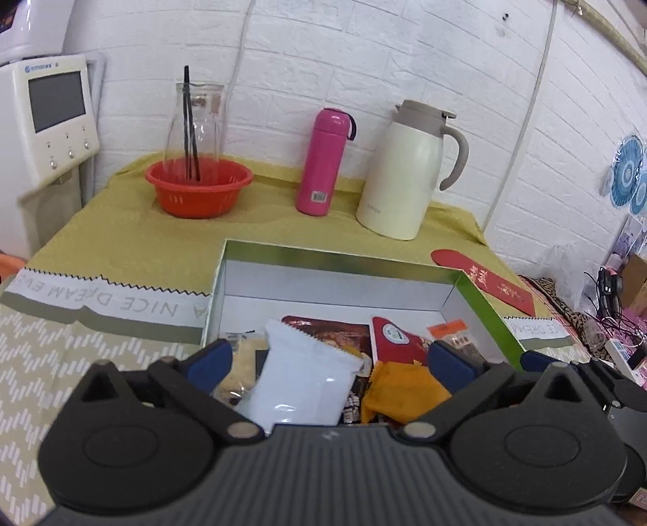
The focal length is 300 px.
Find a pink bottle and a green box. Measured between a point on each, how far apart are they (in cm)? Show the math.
Pink bottle: at (326, 162), depth: about 50.9 cm
Green box: at (489, 312), depth: about 29.6 cm
Difference in the image plane: about 29.8 cm
Depth difference = 50.9 - 29.6 = 21.3 cm
Straight-line distance = sqrt(difference in the image plane^2 + depth difference^2) = sqrt(29.8^2 + 21.3^2) = 36.6 cm
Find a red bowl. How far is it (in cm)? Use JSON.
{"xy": [198, 190], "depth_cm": 38.3}
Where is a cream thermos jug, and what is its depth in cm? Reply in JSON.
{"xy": [409, 170], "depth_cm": 50.2}
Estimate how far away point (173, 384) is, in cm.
7.5
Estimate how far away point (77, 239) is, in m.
0.305
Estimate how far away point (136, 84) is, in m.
0.409
